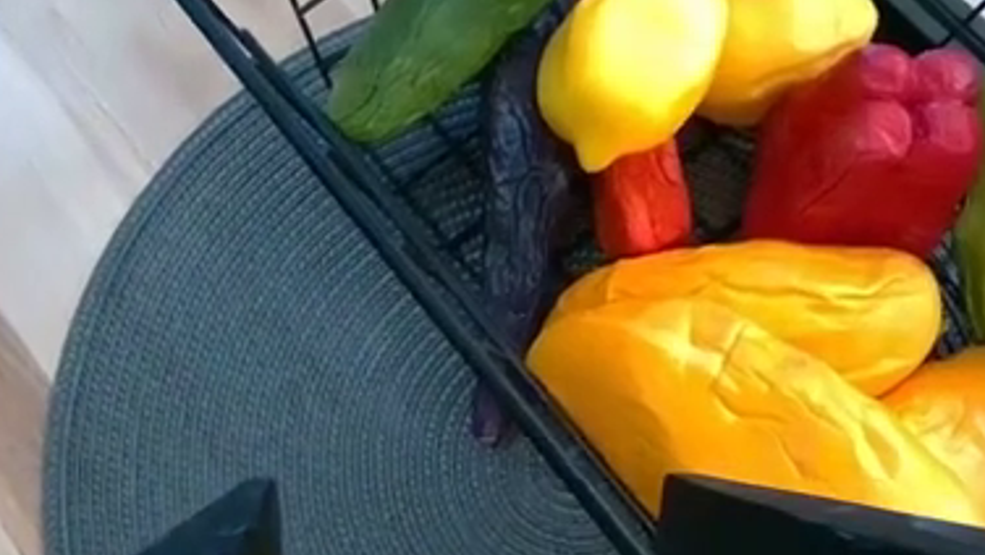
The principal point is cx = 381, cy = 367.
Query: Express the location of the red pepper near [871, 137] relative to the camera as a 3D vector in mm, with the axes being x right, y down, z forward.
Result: (133, -64, 237)
